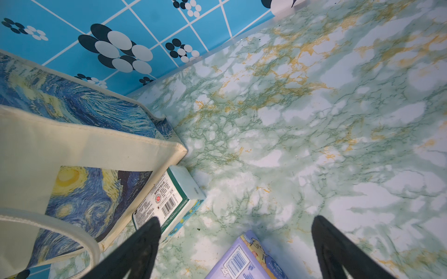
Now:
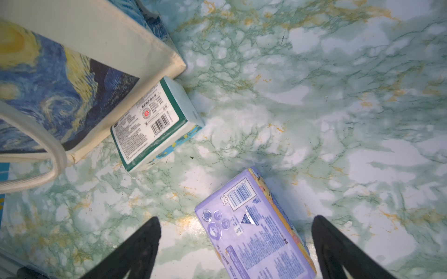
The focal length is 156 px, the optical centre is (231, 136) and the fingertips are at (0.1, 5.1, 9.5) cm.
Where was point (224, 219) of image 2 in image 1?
out of view
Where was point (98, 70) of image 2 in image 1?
[123, 176]
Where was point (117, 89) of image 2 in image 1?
[136, 184]
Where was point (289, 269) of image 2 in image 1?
out of view
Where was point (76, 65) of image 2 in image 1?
[108, 178]
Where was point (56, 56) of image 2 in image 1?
[97, 176]
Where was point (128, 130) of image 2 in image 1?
[145, 215]
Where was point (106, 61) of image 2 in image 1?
[128, 169]
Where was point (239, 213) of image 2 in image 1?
out of view
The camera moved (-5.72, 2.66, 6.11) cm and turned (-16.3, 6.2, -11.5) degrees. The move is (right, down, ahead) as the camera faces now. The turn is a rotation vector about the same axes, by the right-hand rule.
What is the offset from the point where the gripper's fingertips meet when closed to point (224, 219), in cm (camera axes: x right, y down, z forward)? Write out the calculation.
Same point in image 1: out of view, so can't triangulate
Depth by eye ≈ 20.4 cm
Right of the camera ≈ -0.9 cm
Down from the camera ≈ 10.2 cm
From the fingertips = (right, down, depth) - fingertips = (-0.9, 10.2, 20.4) - (0.1, 5.1, 9.5) = (-1.0, 5.1, 10.9) cm
Is that point where the fingertips would close? no
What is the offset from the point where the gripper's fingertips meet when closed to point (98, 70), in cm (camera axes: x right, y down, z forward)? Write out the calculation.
Same point in image 1: (123, 176)
Lens distortion: small, but non-square pixels can throw off triangulation
Depth by eye ≈ 21.0 cm
Right of the camera ≈ -18.1 cm
Down from the camera ≈ -8.3 cm
From the fingertips = (right, down, depth) - fingertips = (-18.1, -8.3, 21.0) - (0.1, 5.1, 9.5) = (-18.2, -13.4, 11.5) cm
Is that point where the fingertips would close? no
